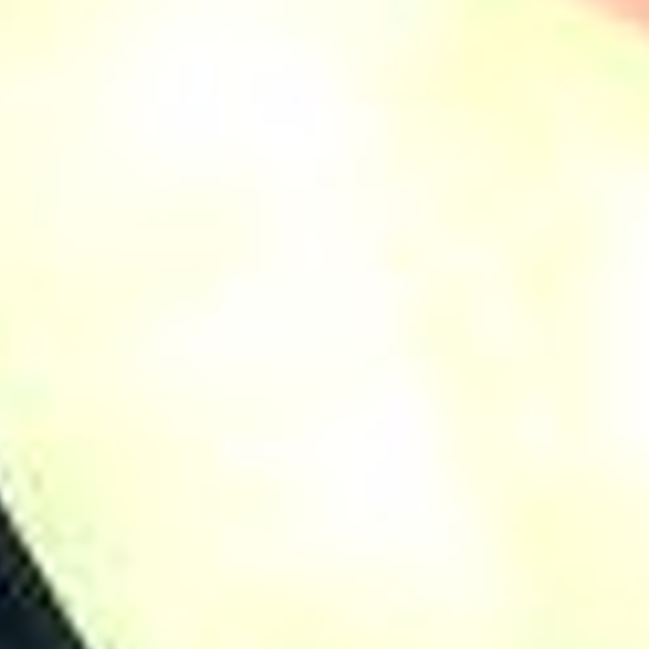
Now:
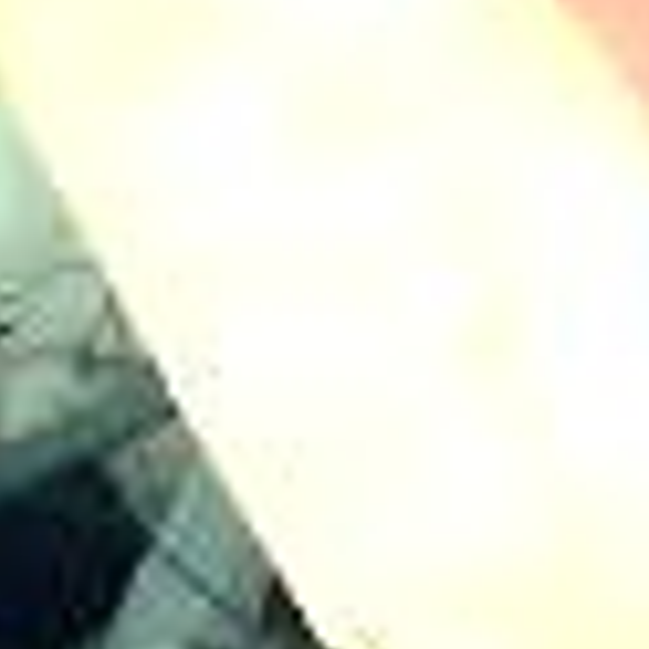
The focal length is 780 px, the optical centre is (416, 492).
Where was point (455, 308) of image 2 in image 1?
[141, 229]
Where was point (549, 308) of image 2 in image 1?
[276, 219]
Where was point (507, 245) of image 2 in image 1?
[191, 85]
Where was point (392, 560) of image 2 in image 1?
[164, 642]
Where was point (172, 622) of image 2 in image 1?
hidden
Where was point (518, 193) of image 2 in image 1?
out of view
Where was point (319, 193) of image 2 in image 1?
out of view
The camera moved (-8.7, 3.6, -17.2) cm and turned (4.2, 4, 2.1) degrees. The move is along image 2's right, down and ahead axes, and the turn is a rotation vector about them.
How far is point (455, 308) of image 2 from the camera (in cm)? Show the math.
Match in image 1: (141, 229)
Lens distortion: too large to triangulate
Depth by eye ≈ 32.6 cm
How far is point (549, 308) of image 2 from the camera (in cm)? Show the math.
Match in image 1: (276, 219)
Lens distortion: too large to triangulate
Depth by eye ≈ 30.2 cm
